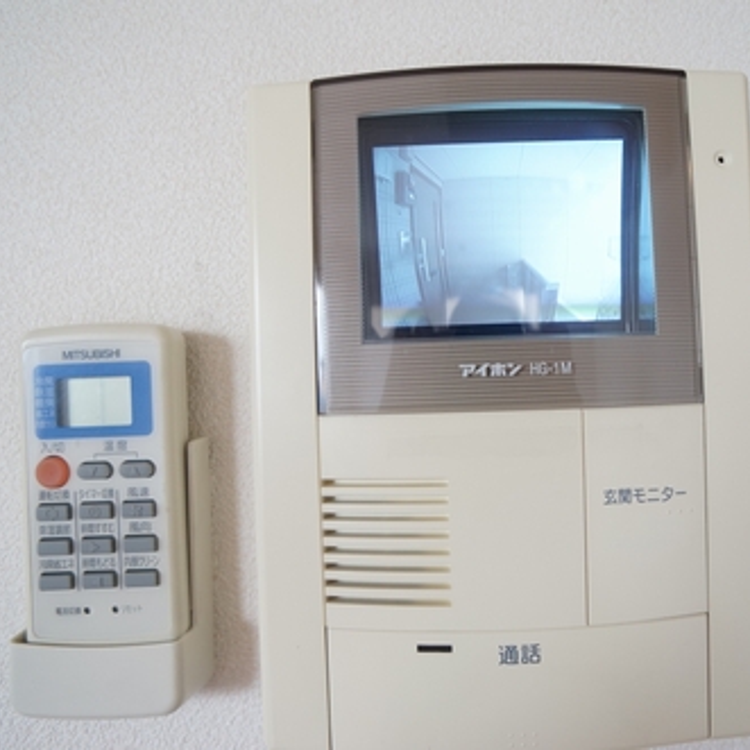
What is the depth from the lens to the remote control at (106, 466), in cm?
28.4
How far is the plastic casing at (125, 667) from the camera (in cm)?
28.7
